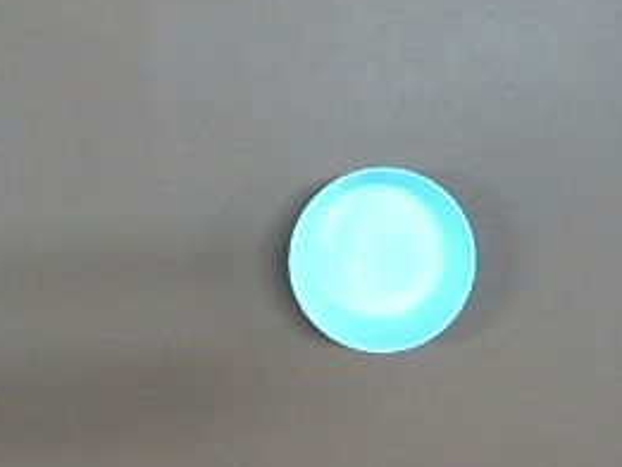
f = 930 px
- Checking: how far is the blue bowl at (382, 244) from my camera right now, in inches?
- 25 in.
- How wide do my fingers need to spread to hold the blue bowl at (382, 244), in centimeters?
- 12 cm.
